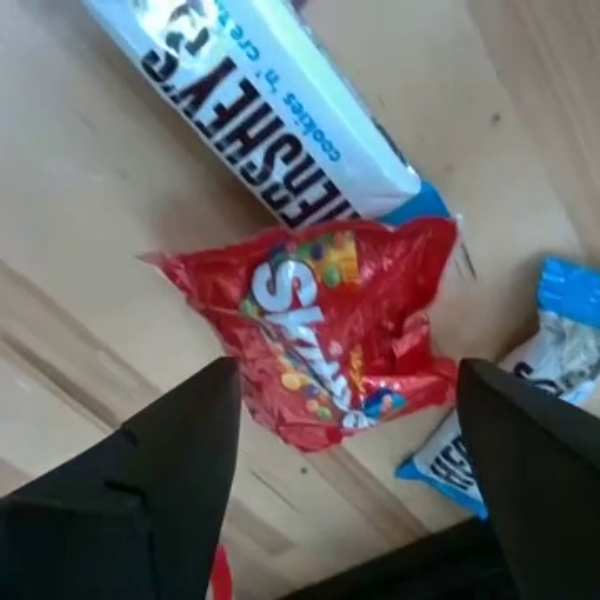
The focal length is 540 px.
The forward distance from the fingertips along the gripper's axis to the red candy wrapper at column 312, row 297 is 0.012 meters.
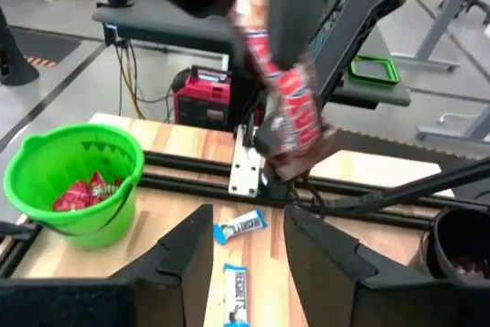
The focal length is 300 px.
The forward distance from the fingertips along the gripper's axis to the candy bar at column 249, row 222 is 0.324 meters.
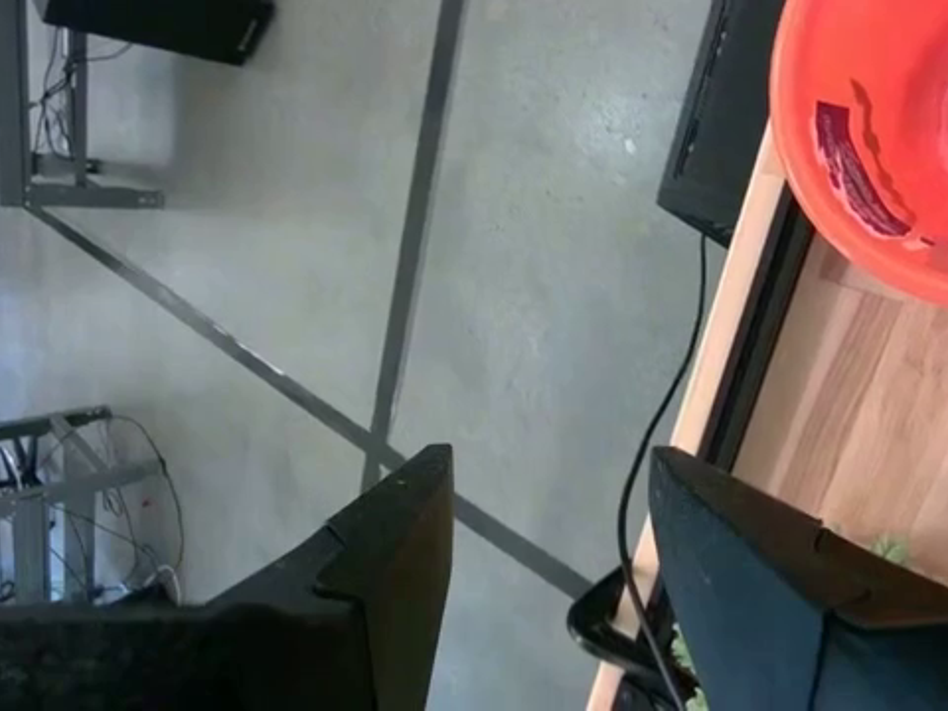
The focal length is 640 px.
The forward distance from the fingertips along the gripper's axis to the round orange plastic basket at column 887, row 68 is 0.209 meters.
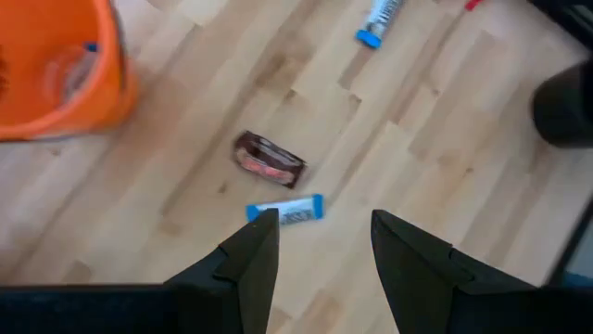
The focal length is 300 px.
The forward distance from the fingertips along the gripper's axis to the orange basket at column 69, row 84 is 0.253 meters.
